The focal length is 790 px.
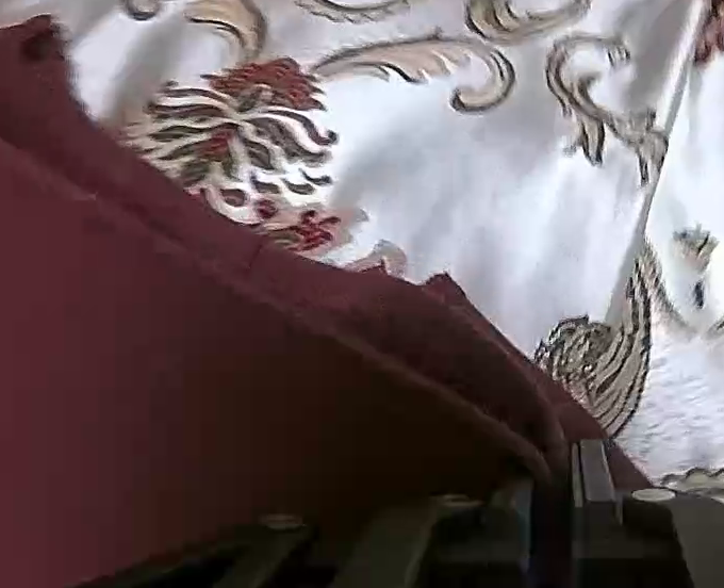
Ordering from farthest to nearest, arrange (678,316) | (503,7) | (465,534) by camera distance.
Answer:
(503,7) → (678,316) → (465,534)

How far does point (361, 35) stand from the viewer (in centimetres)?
29.8

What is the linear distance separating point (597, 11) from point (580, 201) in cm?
10.6

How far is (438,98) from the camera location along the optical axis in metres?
0.28

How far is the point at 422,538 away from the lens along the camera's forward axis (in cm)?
8.5

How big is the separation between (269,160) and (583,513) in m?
0.18

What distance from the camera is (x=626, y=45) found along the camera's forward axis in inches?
10.66

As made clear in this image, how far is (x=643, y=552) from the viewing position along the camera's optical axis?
8.5 centimetres

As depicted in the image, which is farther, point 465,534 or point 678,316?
point 678,316

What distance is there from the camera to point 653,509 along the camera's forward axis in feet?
0.29

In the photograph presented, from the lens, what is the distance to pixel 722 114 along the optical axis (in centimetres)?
24.4

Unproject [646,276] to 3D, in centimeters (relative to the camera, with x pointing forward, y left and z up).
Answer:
(22.1, -8.3, 0.5)

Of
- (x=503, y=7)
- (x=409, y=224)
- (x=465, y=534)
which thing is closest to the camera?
(x=465, y=534)

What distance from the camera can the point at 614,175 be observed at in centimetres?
23.4

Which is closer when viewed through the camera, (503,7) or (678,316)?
(678,316)

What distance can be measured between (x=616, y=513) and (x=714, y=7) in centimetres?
24.4

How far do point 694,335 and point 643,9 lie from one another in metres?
0.14

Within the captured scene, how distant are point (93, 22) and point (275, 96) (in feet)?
0.32

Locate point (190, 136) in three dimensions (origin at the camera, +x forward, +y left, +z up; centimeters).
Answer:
(26.2, 6.0, 5.2)

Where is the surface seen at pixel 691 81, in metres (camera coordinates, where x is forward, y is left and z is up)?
(0.252, -0.113, 0.075)

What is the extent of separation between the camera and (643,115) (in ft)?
0.80

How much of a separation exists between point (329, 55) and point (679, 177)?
0.14 meters
